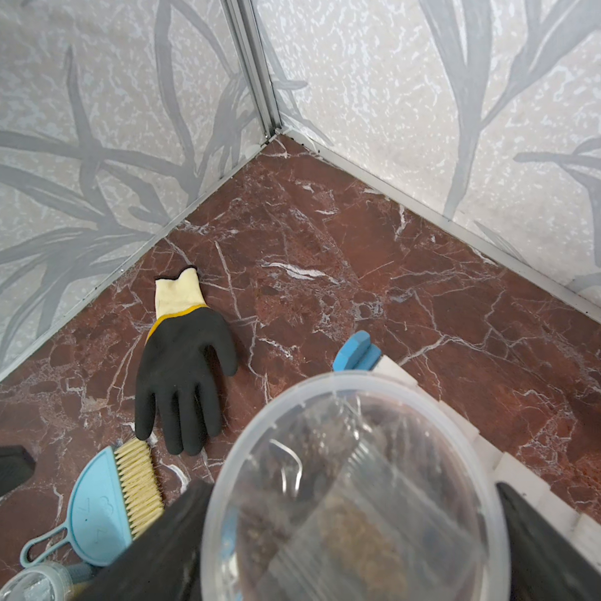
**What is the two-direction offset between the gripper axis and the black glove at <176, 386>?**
8.5 in to the left, 7.3 in down

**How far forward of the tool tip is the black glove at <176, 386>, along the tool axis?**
10.5 in

